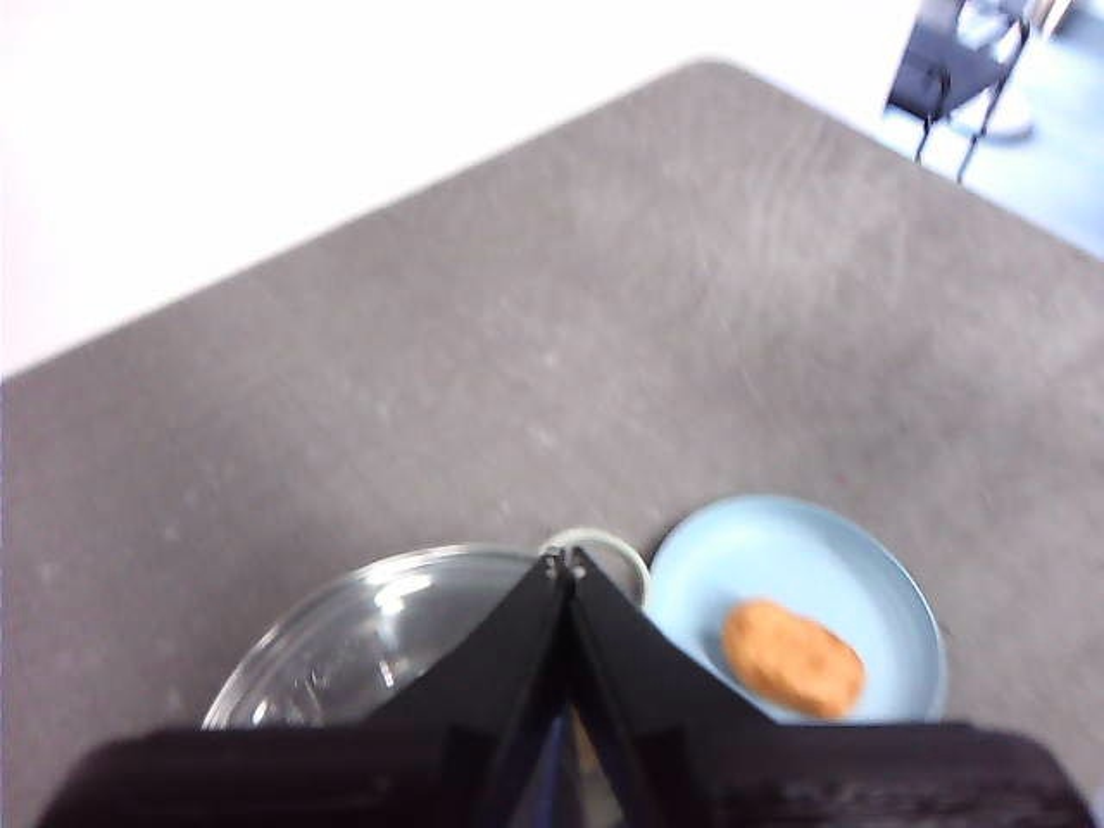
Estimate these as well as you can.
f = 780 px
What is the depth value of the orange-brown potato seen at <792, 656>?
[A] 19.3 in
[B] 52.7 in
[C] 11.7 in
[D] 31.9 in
A
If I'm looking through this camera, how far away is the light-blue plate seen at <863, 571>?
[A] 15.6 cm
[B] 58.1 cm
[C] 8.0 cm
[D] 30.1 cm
B
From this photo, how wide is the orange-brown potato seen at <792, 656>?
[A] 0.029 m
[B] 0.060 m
B
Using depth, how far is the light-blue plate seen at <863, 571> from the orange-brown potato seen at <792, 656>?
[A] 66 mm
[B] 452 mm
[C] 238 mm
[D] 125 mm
D
